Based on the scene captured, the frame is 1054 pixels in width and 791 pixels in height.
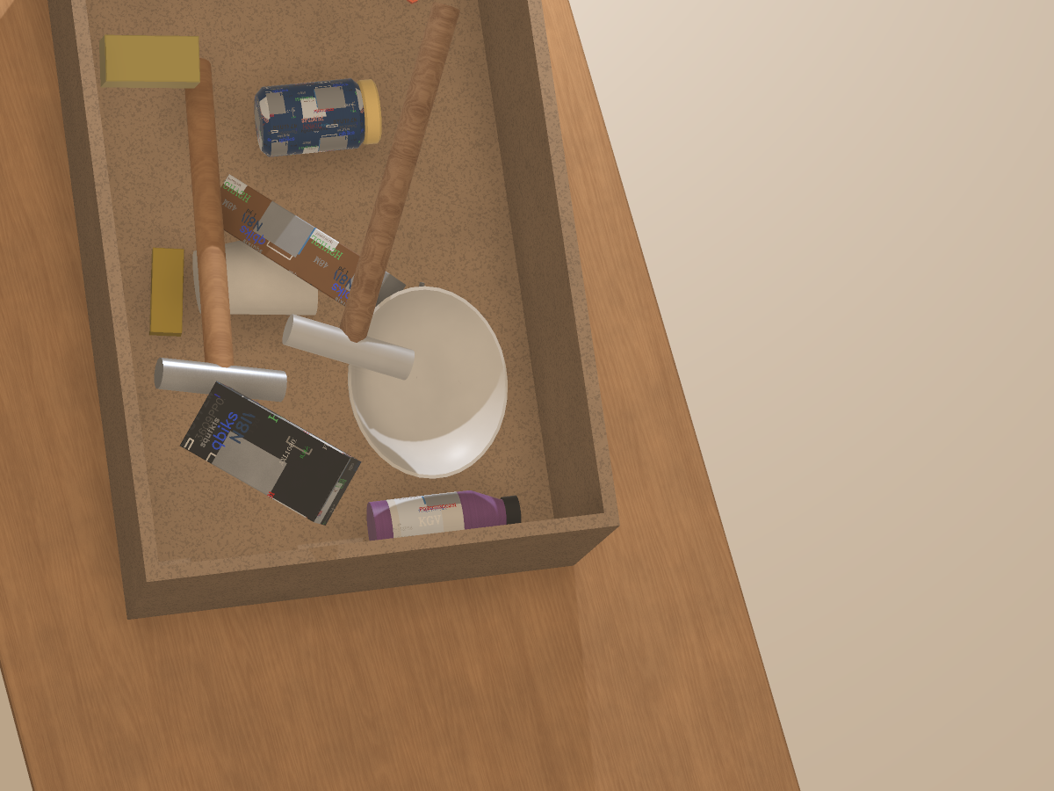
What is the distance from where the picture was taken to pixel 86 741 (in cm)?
355.0

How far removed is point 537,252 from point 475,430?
0.542ft

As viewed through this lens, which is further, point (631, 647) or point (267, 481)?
point (631, 647)

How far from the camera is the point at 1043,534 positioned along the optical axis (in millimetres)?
4389

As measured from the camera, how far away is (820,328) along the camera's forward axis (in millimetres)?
4392

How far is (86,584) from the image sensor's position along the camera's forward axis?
3.576 metres

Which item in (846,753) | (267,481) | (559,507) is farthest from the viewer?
(846,753)

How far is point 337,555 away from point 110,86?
501 millimetres

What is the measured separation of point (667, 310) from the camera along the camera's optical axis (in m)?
4.368

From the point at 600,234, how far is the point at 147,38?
0.450 m

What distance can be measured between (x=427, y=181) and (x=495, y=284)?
4.40 inches

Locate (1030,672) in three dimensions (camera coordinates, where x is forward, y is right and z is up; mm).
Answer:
(4357, 535, -294)

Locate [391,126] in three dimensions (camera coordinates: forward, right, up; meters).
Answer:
(3.700, -0.122, 0.243)

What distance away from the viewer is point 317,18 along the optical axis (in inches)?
145.97

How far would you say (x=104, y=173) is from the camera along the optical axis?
11.234ft

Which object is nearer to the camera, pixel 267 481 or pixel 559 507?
pixel 267 481

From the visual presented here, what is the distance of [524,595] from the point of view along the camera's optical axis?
363.9 cm
